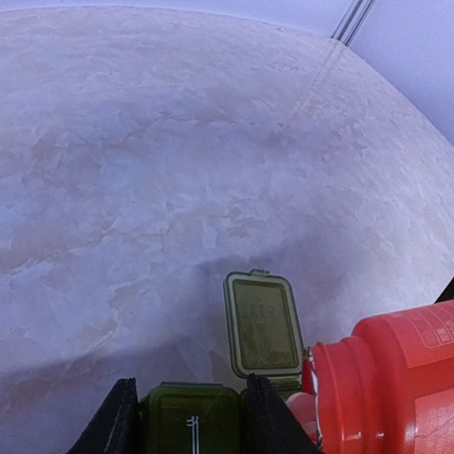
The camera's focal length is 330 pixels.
Right now, the orange bottle is six centimetres from the gripper tips.
